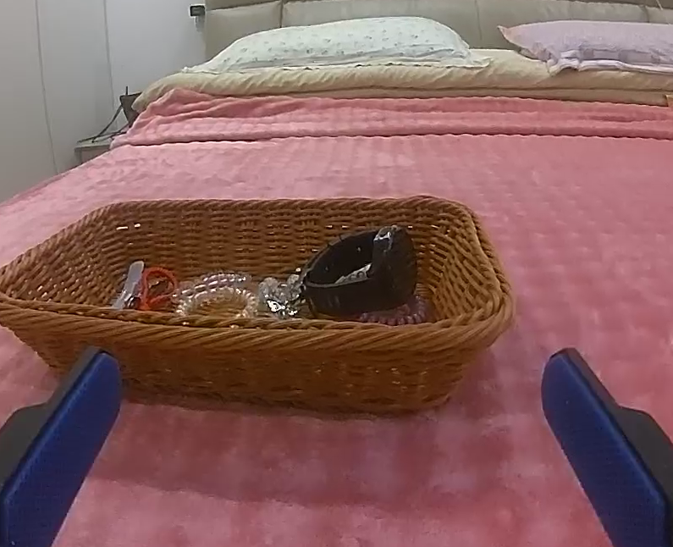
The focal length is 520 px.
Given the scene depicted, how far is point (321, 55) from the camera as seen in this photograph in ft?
3.89

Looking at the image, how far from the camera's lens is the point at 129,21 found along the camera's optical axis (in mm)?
1843

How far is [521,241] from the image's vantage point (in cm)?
44.6

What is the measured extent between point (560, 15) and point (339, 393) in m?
1.71

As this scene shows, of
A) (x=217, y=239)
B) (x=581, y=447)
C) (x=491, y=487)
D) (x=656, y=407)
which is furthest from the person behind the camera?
(x=217, y=239)

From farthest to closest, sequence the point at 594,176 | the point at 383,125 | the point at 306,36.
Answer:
1. the point at 306,36
2. the point at 383,125
3. the point at 594,176

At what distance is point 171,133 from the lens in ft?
3.40

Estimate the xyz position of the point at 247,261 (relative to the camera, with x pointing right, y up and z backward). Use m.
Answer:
(-0.066, 0.009, -0.388)

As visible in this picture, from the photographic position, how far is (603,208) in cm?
51.6

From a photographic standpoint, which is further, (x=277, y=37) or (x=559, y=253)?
(x=277, y=37)

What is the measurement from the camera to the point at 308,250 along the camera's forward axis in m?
0.38

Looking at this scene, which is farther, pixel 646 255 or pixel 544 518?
pixel 646 255

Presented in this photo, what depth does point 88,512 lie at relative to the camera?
7.70 inches

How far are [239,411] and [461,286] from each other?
140 mm

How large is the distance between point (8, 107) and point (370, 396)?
1.63 metres

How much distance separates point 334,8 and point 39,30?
103.1cm

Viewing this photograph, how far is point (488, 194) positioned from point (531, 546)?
1.525ft

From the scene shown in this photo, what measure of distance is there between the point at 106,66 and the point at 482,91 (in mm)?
1570

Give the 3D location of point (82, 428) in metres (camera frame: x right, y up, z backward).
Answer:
(-0.047, -0.030, -0.086)

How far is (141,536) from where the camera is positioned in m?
0.19

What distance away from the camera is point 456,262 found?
0.32 meters

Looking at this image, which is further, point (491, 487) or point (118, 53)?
point (118, 53)

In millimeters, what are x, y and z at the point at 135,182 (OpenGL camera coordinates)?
(-297, 130, -725)
